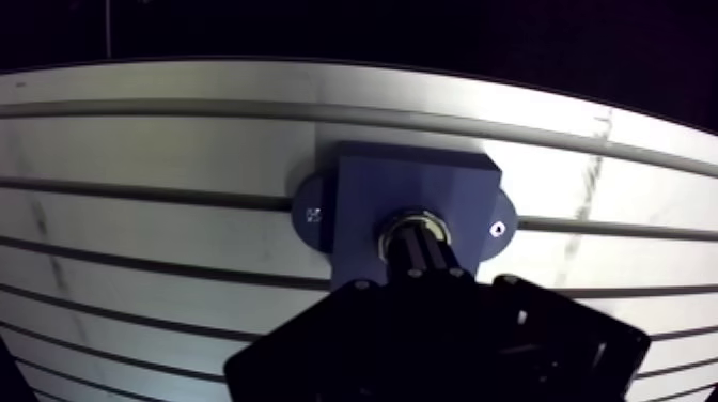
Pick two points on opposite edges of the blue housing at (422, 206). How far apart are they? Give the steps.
Physical span ≈ 11.2 cm
Edges: (291, 219), (508, 198)
Span in the image = sqrt((508 - 291)^2 + (219 - 198)^2) = 218 px
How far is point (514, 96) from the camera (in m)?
0.18
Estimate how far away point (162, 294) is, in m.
0.24
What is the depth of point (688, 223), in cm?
21.2
